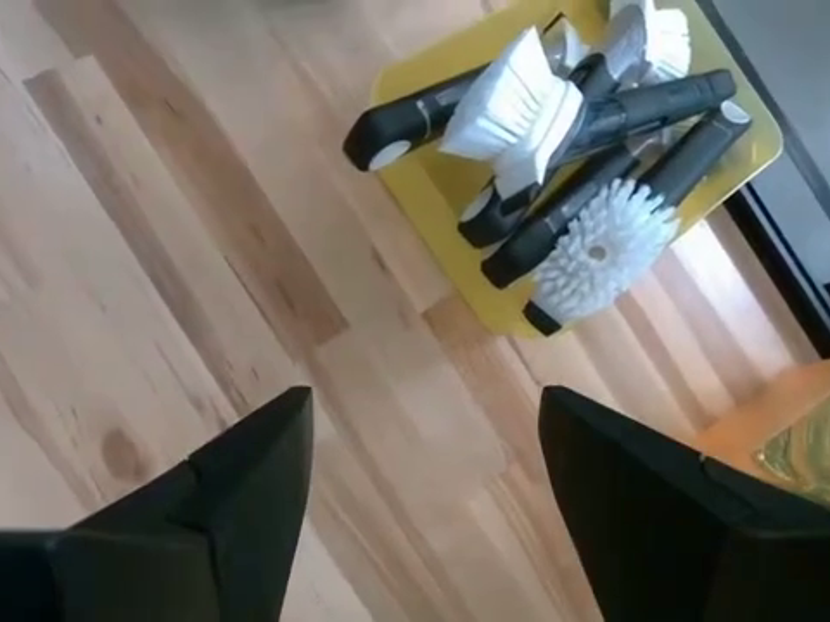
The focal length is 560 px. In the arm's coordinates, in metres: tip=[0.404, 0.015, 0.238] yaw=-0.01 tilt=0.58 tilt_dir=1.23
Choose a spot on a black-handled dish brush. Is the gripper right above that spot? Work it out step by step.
Black-handled dish brush: pixel (623, 230)
Going straight down, the gripper lands at: (316, 412)
Offset right in the picture ≈ 0.135 m
Offset up in the picture ≈ 0.088 m
Picture right, in the arm's axes = (cos(yaw), sin(yaw)) = (cos(-0.01), sin(-0.01)) = (1.000, -0.010)
Picture up, in the arm's axes = (-sin(yaw), cos(yaw)) = (0.010, 1.000)
Move = offset right × picture right + offset up × picture up = 0.135 × (1.000, -0.010) + 0.088 × (0.010, 1.000) = (0.136, 0.087) m
Target = tip + move = (0.404, 0.015) + (0.136, 0.087) = (0.540, 0.102) m
Length of the move = √(0.136² + 0.087²) = 0.161 m
Lined up (within 0.02 m)? 0.161 ≥ 0.02, so no
